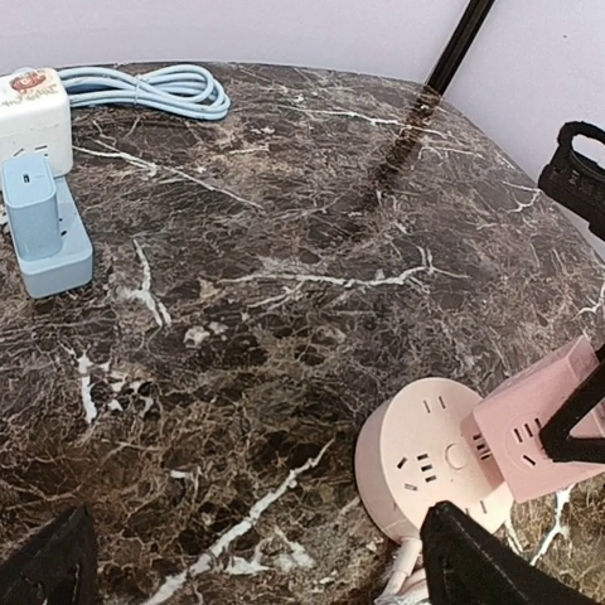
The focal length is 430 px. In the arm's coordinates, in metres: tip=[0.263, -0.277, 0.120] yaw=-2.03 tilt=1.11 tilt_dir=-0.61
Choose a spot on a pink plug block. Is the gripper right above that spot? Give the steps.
Pink plug block: pixel (511, 416)
Where the gripper would land: (196, 563)
Offset right in the image: about 0.135 m
Offset up in the image: about 0.052 m
Image right, in the arm's axes = (cos(yaw), sin(yaw)) = (cos(-2.03), sin(-2.03)) = (-0.443, -0.896)
Image up, in the arm's axes = (-sin(yaw), cos(yaw)) = (0.896, -0.443)
Move = offset right * image right + offset up * image up = 0.135 * (-0.443, -0.896) + 0.052 * (0.896, -0.443) = (-0.013, -0.144) m
Target = tip + move = (0.263, -0.277) + (-0.013, -0.144) = (0.250, -0.421) m
Length of the move = sqrt((-0.013)^2 + (-0.144)^2) = 0.145 m
Lined up (within 0.02 m)? 0.145 >= 0.02, so no
